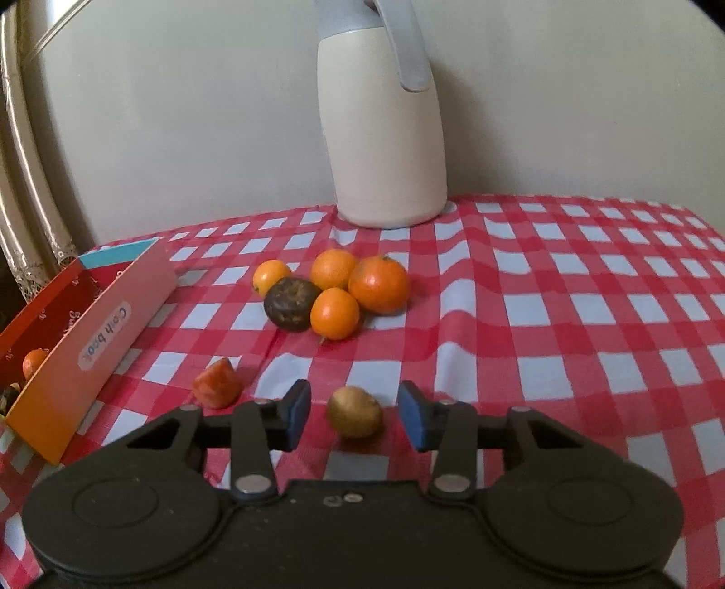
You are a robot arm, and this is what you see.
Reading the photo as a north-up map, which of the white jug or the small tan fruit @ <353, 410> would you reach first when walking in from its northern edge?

the white jug

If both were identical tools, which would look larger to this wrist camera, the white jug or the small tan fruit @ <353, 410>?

the small tan fruit

